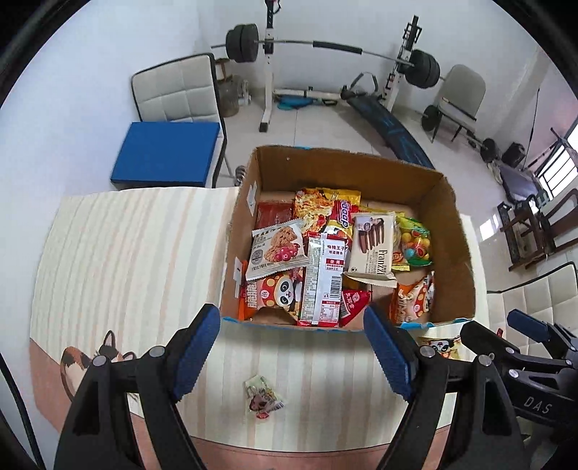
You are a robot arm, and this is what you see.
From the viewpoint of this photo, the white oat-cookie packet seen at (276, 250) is 28.9 centimetres away.
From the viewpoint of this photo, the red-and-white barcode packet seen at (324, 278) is 31.1 centimetres away.
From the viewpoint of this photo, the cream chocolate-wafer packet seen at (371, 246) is 30.5 centimetres away.
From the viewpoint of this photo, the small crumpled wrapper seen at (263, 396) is 26.2 centimetres away.
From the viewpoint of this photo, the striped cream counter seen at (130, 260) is 35.7 centimetres away.
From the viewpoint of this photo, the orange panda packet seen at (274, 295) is 28.6 centimetres away.
